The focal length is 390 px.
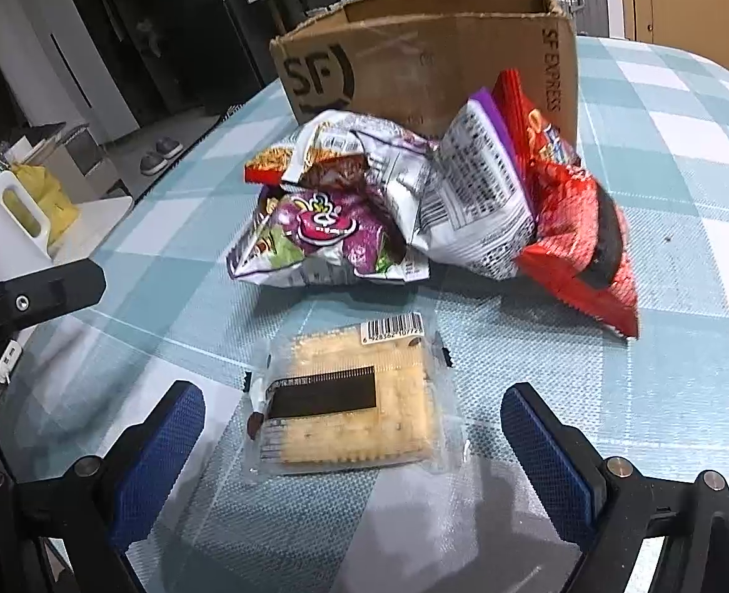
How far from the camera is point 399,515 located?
132 millimetres

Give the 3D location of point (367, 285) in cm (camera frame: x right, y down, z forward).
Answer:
(0.2, -0.6, 21.5)

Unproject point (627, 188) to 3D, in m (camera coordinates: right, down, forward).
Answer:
(0.178, -0.071, 0.208)

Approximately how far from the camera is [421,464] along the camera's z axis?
143 mm

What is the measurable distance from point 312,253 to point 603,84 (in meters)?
0.379

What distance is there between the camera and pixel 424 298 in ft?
0.649

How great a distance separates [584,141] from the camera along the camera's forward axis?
25.2cm

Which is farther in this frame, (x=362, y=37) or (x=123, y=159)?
(x=123, y=159)

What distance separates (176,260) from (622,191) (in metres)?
0.337

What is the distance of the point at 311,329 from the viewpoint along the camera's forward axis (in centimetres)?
20.5

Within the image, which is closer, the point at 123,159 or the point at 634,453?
the point at 634,453

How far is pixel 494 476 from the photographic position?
0.132 metres

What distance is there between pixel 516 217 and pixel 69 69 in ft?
13.387

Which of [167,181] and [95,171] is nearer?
[167,181]

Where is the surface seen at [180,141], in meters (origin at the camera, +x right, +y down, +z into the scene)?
(-1.198, -1.006, 2.167)

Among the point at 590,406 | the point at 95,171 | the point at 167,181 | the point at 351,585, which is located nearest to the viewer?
the point at 351,585

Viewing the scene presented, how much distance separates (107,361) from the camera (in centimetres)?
23.0

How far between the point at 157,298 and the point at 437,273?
0.204 metres

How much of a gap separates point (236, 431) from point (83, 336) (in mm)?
192

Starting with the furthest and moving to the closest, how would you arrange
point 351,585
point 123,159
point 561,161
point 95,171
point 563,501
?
point 123,159, point 95,171, point 561,161, point 351,585, point 563,501

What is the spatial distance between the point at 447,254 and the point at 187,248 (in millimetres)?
225

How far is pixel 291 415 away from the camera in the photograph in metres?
0.155

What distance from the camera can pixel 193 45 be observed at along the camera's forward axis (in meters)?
1.959
